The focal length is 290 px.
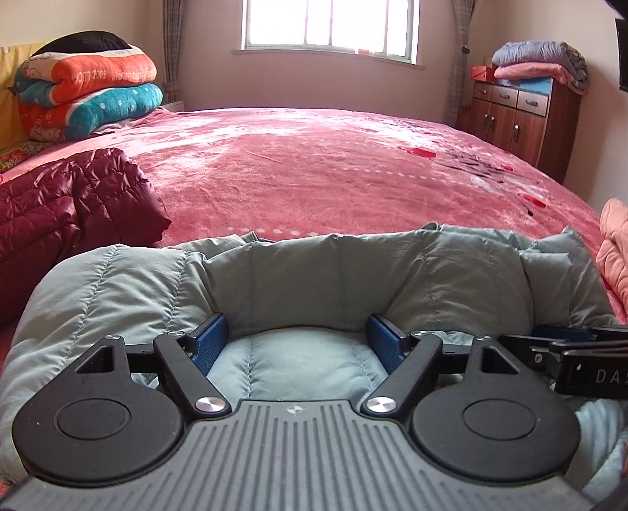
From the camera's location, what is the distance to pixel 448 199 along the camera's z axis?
345 millimetres

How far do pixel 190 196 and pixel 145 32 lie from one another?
7.256ft

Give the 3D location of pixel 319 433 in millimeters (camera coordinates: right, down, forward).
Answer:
(5, 38, 53)

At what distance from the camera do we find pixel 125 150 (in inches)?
21.25

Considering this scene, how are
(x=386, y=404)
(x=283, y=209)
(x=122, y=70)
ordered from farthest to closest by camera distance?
(x=122, y=70)
(x=283, y=209)
(x=386, y=404)

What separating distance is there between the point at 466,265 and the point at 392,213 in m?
0.155

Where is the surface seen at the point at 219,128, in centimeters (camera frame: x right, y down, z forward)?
(-20.1, -31.9, 68.8)

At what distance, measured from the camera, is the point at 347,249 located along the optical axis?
0.536 ft

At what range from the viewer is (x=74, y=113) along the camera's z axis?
27.08 inches

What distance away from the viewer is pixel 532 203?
373 mm

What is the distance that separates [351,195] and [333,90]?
1949mm

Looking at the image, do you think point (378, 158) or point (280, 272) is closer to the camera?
point (280, 272)

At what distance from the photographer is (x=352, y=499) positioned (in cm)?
3.7

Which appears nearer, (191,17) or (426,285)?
(426,285)

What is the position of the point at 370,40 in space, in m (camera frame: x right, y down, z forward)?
(0.554, -1.615, 1.751)

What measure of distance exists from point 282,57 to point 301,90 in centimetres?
29.3

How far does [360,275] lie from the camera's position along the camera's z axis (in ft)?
0.528

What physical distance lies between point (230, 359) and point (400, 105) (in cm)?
230.0

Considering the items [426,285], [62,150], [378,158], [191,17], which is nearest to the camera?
[426,285]

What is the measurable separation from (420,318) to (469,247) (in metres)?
0.056

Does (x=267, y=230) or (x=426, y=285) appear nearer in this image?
(x=426, y=285)

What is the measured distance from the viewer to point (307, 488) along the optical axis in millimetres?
39

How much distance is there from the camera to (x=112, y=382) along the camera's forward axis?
61mm
